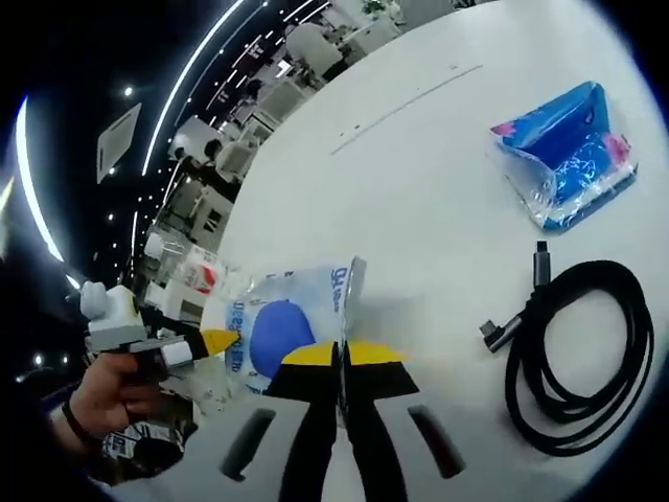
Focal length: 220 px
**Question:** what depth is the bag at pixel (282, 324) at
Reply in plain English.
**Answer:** 157 mm from the camera.

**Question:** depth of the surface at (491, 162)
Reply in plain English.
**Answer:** About 139 mm from the camera.

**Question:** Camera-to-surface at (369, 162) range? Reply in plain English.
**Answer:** It's roughly 255 mm from the lens.

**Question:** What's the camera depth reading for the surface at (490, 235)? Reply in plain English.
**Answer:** Close to 122 mm.

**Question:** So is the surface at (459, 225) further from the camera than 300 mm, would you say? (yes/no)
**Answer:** No.

